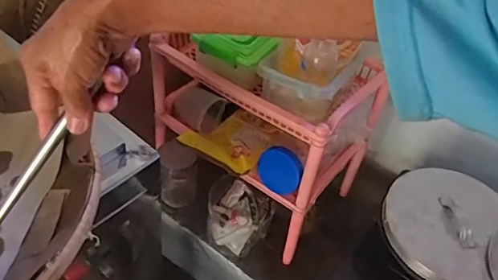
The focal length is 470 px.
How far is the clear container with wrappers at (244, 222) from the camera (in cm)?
99.8
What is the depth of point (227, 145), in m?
0.932
